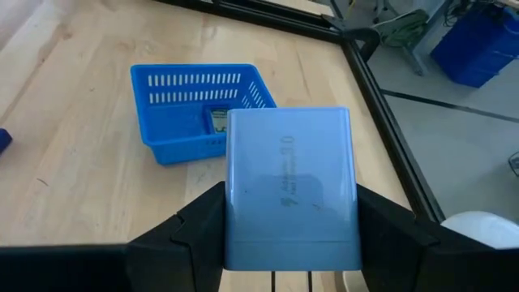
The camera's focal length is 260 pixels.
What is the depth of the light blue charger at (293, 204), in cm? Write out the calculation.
True size ≈ 5.2 cm
Edges: (293, 108), (293, 270)
Size in pixels = 270 − 108 = 162 px
Depth = focal length × true size / size in pixels = 260 × 5.2 / 162 = 8.3 cm
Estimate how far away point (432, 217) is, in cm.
33.9
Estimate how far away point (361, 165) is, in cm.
37.6
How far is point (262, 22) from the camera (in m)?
0.52
